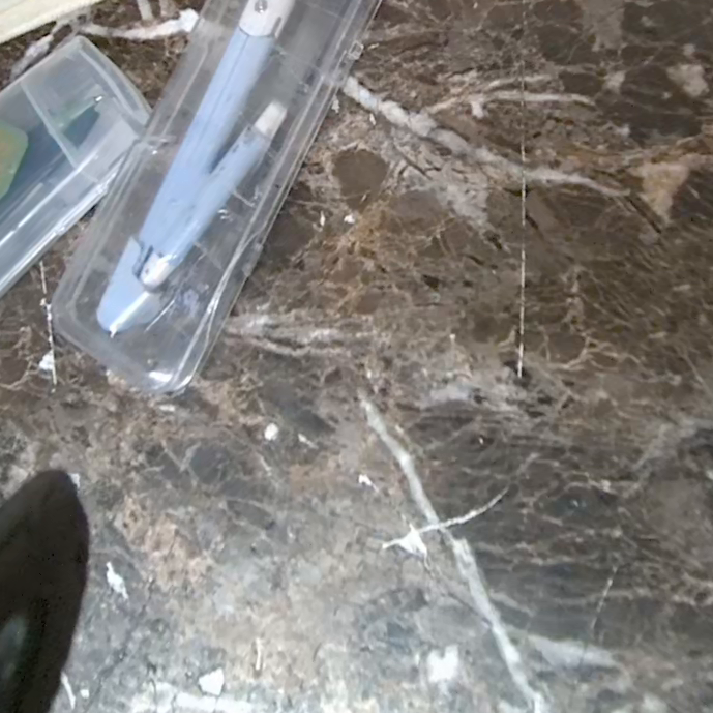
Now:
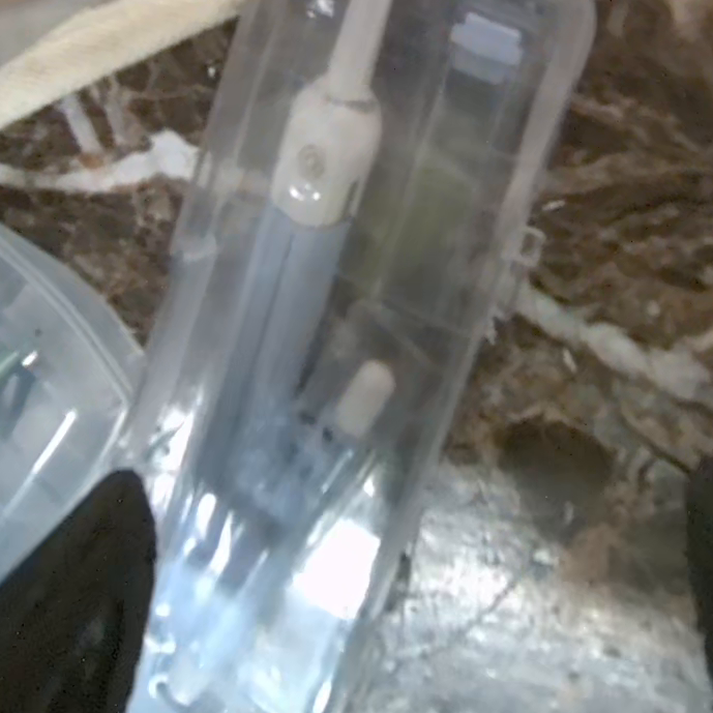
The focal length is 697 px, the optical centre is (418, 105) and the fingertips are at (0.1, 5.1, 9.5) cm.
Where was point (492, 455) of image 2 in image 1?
[330, 167]
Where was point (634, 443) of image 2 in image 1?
[398, 158]
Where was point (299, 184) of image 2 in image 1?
[253, 16]
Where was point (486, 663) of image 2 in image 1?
[312, 279]
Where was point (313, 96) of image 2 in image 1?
out of view
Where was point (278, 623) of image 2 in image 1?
[209, 240]
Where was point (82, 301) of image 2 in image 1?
[129, 85]
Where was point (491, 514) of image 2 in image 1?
[325, 198]
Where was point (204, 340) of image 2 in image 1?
[192, 98]
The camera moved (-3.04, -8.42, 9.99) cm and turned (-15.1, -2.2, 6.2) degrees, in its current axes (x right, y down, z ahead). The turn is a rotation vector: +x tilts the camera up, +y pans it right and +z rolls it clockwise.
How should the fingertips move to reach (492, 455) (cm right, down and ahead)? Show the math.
In image 1: (330, 167)
Lens distortion: small
Corrected for the turn = (330, 167) rotated by (15.1, 2.2, -6.2) degrees = (354, -10)
Shift in y = -10 − 455 = -465 px
Pixels from centre = -10 − 105 = -115 px
Depth = (focal length × move down − pixels from centre × move ahead) ÷ shift = (697 × (-8.42) − (-115) × 9.99) ÷ (-465) = (-5868.74 − (-1148.85)) ÷ (-465) = -4719.89 ÷ (-465) = 10.2 cm
Right of the camera ≈ 1.1 cm
Down from the camera ≈ 4.8 cm
Offset = (right, down, depth) − fingertips = (1.1, 4.8, 10.2) − (0.1, 5.1, 9.5) = (1.0, -0.3, 0.7) cm
Is that point where the fingertips would close? maybe
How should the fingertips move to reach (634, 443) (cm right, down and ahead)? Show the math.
In image 1: (398, 158)
Lens distortion: small
Corrected for the turn = (398, 158) rotated by (15.1, 2.2, -6.2) degrees = (421, -27)
Shift in y = -27 − 443 = -470 px
Pixels from centre = -27 − 105 = -132 px
Depth = (focal length × move down − pixels from centre × move ahead) ÷ shift = (697 × (-8.42) − (-132) × 9.99) ÷ (-470) = (-5868.74 − (-1318.68)) ÷ (-470) = -4550.06 ÷ (-470) = 9.7 cm
Right of the camera ≈ 3.0 cm
Down from the camera ≈ 4.4 cm
Offset = (right, down, depth) − fingertips = (3.0, 4.4, 9.7) − (0.1, 5.1, 9.5) = (2.9, -0.7, 0.2) cm
Is that point where the fingertips would close? maybe
